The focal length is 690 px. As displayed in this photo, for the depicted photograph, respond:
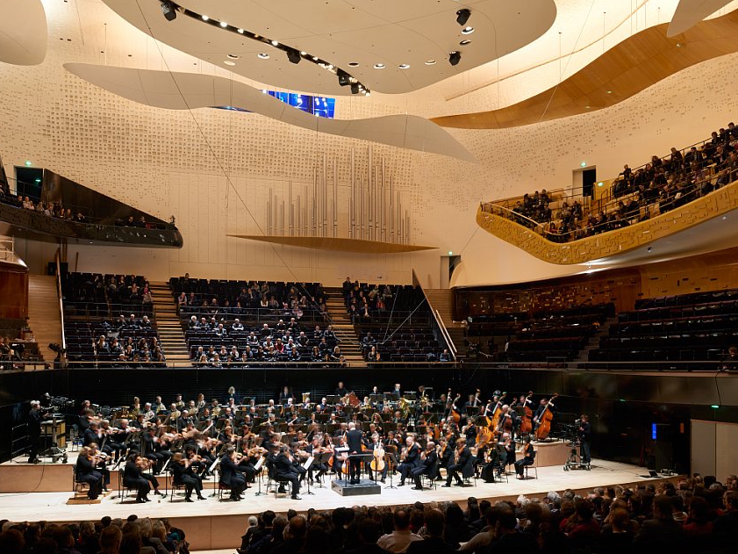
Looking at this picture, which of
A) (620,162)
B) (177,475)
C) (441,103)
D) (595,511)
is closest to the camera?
(595,511)

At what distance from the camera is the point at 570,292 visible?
25345mm

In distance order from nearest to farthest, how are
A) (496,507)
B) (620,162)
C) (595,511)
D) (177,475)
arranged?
(496,507) < (595,511) < (177,475) < (620,162)

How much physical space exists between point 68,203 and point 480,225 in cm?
1469

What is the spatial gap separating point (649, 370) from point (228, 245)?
1692cm

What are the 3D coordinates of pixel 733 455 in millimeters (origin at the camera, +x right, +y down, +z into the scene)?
(7355, 3603, 14220)

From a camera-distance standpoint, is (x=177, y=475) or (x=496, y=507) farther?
(x=177, y=475)

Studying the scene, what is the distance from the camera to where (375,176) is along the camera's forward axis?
29.2 metres

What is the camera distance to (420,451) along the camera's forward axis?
1362cm

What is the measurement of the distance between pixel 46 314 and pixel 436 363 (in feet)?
43.7

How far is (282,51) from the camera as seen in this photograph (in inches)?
563

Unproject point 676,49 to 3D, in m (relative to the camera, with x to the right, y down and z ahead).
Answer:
(8.29, -6.15, 18.87)

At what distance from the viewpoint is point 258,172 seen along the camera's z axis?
91.3 ft

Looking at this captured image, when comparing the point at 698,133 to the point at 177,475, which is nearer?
the point at 177,475

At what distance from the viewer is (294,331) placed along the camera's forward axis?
23.6 metres

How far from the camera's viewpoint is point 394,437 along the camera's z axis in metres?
14.4

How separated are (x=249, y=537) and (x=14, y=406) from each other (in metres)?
10.1

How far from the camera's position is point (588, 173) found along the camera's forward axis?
977 inches

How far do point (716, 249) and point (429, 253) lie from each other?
13113 mm

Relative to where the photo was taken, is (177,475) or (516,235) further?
(516,235)

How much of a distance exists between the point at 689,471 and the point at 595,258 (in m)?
6.08

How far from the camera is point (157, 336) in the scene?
21.9 metres

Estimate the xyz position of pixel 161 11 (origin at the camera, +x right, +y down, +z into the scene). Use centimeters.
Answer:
(-381, -486, 1238)
